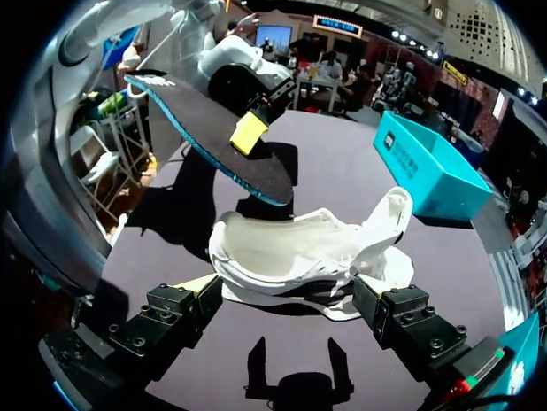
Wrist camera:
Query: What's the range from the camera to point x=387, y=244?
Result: 128 millimetres
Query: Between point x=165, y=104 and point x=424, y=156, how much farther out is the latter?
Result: 201 millimetres
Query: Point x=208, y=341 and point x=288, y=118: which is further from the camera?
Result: point x=288, y=118
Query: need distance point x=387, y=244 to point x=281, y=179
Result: 122 millimetres
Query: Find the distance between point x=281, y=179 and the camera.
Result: 195 millimetres
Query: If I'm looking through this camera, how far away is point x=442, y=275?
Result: 245 millimetres
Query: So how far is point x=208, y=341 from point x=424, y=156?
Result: 546 millimetres
